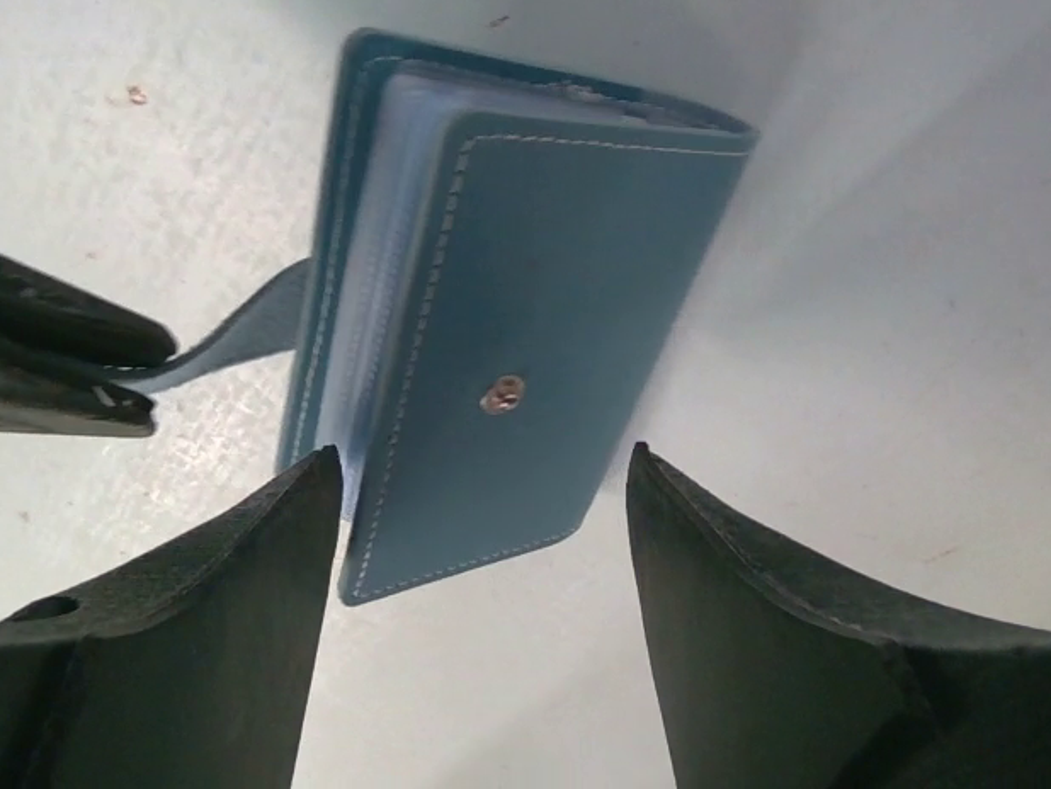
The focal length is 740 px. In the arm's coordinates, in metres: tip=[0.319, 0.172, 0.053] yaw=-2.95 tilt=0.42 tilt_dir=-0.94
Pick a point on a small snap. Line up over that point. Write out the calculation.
Small snap: at (502, 397)
Where the gripper would land: (481, 464)
Offset right in the picture ≈ 0.004 m
Offset up in the picture ≈ 0.017 m
Picture right, in the arm's axes = (cos(yaw), sin(yaw)) = (cos(-2.95), sin(-2.95)) = (-0.982, -0.190)
Picture up, in the arm's axes = (-sin(yaw), cos(yaw)) = (0.190, -0.982)
Move = offset right × picture right + offset up × picture up = 0.004 × (-0.982, -0.190) + 0.017 × (0.190, -0.982) = (-0.001, -0.017) m
New position = tip + move = (0.319, 0.172) + (-0.001, -0.017) = (0.318, 0.155) m
Distance to move = √((-0.001)² + (-0.017)²) = 0.017 m
Lined up to begin with (within 0.02 m)? 0.017 < 0.02, so yes
